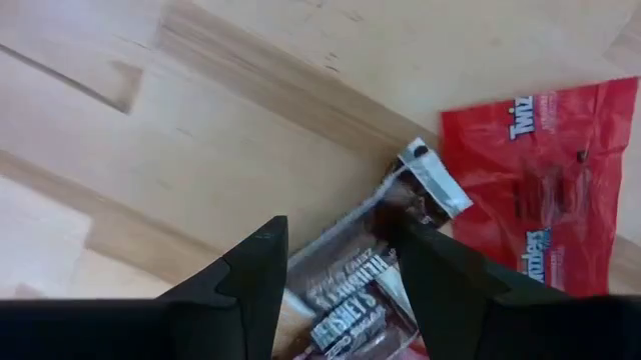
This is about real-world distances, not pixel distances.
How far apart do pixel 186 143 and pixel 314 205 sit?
0.05 metres

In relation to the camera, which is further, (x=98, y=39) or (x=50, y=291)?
(x=50, y=291)

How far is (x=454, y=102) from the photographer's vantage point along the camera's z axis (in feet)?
0.35

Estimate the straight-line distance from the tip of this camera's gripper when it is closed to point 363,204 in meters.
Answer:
0.01

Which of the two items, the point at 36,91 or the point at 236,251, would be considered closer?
the point at 236,251

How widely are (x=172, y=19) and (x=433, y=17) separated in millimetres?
82

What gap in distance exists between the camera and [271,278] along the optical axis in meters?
0.08

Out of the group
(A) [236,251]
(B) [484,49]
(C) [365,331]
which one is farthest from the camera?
(C) [365,331]

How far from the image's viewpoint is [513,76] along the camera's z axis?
103 mm

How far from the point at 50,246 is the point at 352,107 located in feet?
0.43

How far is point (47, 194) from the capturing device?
4.82 inches

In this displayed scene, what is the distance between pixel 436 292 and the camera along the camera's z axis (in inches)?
3.14

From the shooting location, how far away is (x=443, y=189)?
0.350ft

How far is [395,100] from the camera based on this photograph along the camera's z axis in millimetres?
107

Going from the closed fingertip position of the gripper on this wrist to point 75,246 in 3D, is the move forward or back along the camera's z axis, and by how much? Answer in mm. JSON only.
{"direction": "forward", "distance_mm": 19}

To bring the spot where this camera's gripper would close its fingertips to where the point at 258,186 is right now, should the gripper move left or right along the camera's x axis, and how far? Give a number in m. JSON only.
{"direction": "left", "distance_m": 0.032}

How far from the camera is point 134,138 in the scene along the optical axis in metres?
0.12

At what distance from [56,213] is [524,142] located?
6.75 inches

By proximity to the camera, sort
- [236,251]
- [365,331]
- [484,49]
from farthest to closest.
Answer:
1. [365,331]
2. [484,49]
3. [236,251]

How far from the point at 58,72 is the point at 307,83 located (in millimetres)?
85

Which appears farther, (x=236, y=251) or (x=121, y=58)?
(x=121, y=58)

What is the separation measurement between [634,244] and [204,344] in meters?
0.15

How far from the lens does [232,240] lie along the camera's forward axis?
12.3 centimetres

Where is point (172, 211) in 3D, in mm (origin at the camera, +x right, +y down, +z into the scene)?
(-55, 12, 121)

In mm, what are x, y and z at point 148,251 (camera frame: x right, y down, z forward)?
(-66, 29, 127)

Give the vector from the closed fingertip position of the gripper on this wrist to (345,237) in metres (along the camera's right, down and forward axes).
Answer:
(-0.001, 0.002, 0.005)

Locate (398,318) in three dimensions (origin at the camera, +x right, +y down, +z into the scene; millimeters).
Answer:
(29, 52, 120)
